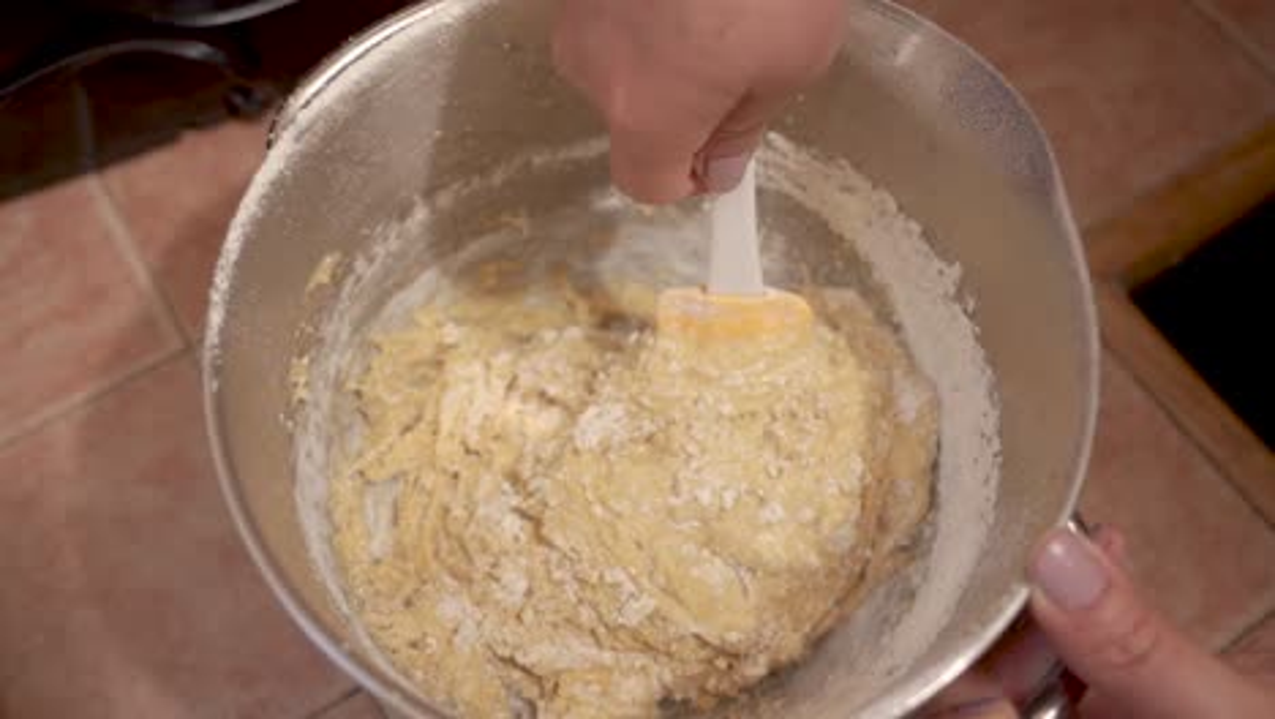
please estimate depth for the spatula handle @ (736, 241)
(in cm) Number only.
64
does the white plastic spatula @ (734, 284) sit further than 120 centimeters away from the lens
Nope.
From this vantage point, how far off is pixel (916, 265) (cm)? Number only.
65
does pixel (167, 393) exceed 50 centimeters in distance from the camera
Yep.
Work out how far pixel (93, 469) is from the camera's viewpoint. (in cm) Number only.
76
